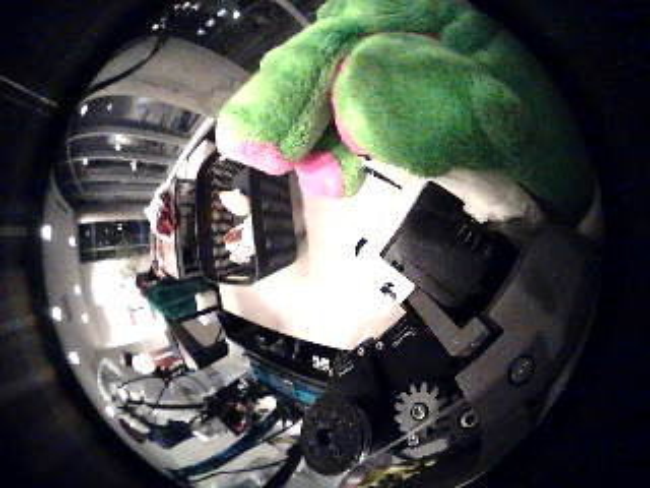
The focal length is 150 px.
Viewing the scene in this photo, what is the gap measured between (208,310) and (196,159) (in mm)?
1828

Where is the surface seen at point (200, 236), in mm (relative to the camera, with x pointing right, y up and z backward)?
(-380, 12, -392)

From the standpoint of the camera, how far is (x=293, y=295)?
400 millimetres

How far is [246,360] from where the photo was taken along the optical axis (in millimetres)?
443

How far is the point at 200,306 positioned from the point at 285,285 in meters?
2.05

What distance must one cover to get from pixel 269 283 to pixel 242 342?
0.32 m

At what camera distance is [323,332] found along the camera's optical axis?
1.190 ft

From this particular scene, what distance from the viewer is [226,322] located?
3.984ft

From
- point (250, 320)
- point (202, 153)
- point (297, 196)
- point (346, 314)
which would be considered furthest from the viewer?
point (202, 153)

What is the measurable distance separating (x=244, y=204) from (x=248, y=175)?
0.17 meters

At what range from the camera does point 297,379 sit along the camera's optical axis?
349 mm

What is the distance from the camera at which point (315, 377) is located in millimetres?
333

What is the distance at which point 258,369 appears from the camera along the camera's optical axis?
16.82 inches

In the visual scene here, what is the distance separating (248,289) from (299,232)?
0.30 m

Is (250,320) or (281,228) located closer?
(281,228)

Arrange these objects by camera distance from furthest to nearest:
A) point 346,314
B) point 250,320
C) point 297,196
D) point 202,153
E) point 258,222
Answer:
point 202,153 > point 250,320 > point 297,196 > point 346,314 > point 258,222

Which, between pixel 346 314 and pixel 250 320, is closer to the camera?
pixel 346 314

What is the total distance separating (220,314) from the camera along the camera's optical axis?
4.105 feet

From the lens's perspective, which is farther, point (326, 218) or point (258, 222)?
point (326, 218)

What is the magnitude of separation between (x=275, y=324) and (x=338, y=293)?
0.26 m

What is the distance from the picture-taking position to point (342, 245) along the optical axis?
1.086 feet

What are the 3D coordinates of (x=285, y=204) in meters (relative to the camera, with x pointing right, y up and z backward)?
(-0.092, 0.088, -0.360)

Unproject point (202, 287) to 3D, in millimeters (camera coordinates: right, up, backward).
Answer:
(-1589, -617, -1627)
